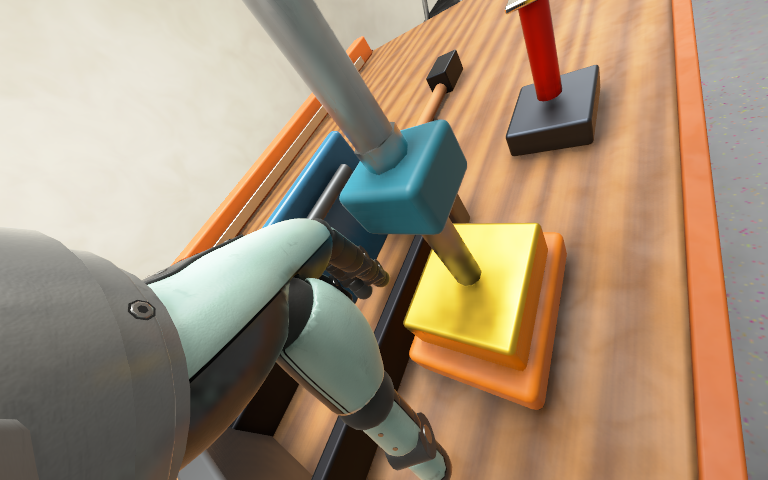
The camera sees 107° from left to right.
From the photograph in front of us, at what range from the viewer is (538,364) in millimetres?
225

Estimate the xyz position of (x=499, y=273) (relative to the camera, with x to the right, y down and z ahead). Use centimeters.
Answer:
(9.7, 2.8, 24.1)

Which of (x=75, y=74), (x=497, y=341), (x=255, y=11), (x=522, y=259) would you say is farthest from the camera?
(x=75, y=74)

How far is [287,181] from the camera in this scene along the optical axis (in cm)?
89.4

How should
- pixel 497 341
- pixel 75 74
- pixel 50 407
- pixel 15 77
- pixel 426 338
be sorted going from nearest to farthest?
pixel 50 407 → pixel 497 341 → pixel 426 338 → pixel 15 77 → pixel 75 74

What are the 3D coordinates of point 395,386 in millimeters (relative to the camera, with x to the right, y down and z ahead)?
(12, 157, 306)

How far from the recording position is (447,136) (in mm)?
162

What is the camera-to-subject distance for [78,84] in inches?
80.29

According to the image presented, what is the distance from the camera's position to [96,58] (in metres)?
2.10

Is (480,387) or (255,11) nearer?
(255,11)

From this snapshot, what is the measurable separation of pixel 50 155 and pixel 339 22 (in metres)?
3.09

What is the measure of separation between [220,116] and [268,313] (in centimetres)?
330.5

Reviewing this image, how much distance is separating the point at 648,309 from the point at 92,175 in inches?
120.43

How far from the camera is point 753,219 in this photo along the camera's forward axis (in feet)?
2.97

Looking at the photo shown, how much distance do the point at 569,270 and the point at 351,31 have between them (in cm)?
415.7

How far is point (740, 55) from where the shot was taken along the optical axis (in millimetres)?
1250

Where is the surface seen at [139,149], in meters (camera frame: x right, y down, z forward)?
(-1.965, -0.728, 2.299)

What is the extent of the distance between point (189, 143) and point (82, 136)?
66.9 cm

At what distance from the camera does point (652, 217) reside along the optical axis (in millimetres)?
277

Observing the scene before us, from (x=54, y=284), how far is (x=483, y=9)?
3.657 feet

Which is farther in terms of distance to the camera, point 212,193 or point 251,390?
point 212,193

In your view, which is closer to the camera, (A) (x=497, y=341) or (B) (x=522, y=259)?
(A) (x=497, y=341)

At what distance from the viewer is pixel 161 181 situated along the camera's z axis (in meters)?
2.41
